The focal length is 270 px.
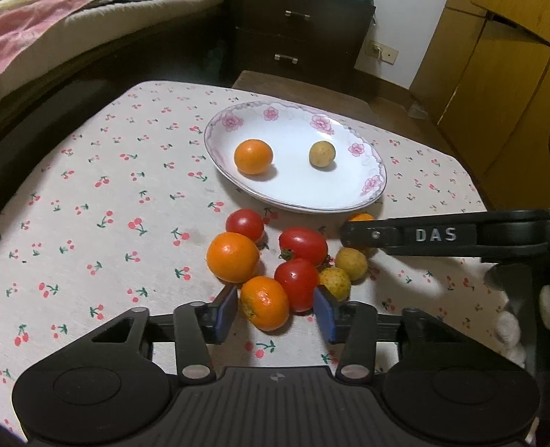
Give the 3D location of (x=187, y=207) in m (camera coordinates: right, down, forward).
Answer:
(-0.073, -0.014, 0.219)

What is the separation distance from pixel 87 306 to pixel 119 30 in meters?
0.424

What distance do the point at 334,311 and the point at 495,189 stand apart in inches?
35.30

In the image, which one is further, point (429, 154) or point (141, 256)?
point (429, 154)

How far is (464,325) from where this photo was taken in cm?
19.4

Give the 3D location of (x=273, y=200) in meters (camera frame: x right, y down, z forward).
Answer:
(-0.001, -0.016, 0.195)

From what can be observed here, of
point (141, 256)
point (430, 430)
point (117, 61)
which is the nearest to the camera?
point (430, 430)

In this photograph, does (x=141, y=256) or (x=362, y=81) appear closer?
(x=141, y=256)

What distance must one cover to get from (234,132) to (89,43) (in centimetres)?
27.3

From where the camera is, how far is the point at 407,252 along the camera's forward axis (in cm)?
12.8

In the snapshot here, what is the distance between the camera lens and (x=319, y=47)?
0.891 metres

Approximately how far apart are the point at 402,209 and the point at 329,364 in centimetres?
19.5

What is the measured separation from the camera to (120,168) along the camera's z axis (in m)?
0.230

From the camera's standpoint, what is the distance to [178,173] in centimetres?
24.2

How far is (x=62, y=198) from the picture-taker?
19.0cm

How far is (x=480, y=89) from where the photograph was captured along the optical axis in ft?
2.324

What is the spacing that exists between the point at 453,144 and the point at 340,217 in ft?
3.247

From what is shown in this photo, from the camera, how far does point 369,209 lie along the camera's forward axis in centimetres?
26.8

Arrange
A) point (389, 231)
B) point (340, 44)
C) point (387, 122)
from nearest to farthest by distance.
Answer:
1. point (389, 231)
2. point (340, 44)
3. point (387, 122)

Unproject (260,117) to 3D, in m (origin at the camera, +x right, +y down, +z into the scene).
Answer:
(-0.018, -0.127, 0.304)

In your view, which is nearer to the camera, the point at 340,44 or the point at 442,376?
the point at 442,376

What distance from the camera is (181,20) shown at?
1.670 ft

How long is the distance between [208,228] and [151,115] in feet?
0.655
